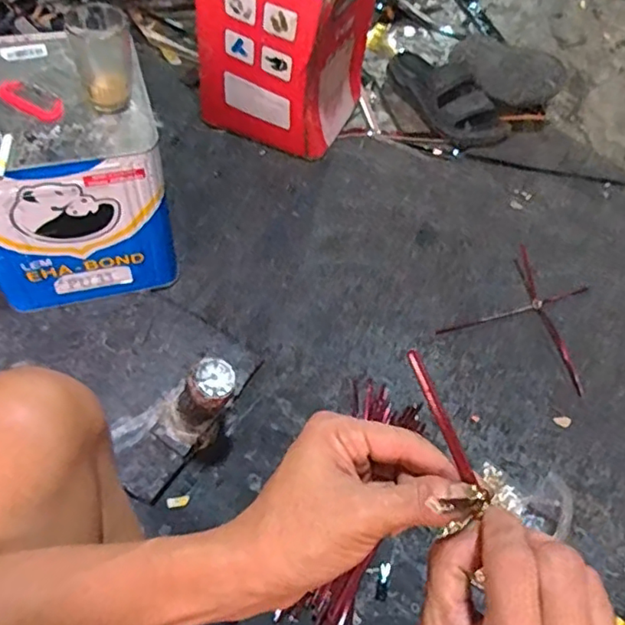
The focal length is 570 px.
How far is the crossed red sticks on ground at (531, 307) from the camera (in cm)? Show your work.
Edges: (435, 331), (583, 396)
Actual size ≈ 24.3 cm
Apparent size = √((583 - 435)² + (396 - 331)²) = 162 px
Distance from the camera = focal length × actual size / apparent size = 570 × 24.3 / 162 = 85.5 cm
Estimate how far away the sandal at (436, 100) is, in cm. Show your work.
Edges: (403, 51), (487, 146)
Actual size ≈ 23.6 cm
Apparent size = √((487 - 403)² + (146 - 51)²) = 127 px
Distance from the camera = focal length × actual size / apparent size = 570 × 23.6 / 127 = 105.9 cm
